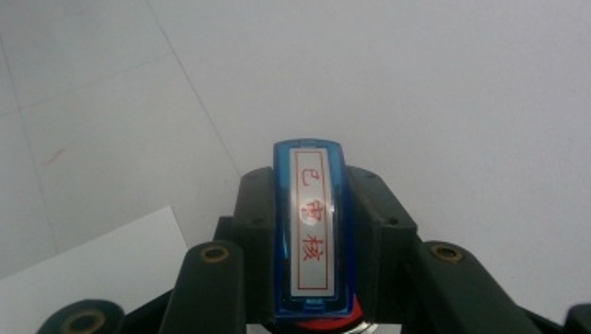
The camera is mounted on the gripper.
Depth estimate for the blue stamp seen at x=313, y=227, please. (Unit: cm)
~9.0 cm
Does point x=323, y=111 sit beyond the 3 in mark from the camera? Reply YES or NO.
YES
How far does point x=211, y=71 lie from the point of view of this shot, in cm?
~21.1 cm
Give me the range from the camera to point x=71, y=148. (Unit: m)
~0.182 m
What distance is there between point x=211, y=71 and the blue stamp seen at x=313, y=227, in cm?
~15.1 cm
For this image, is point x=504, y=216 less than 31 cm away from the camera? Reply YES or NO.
YES
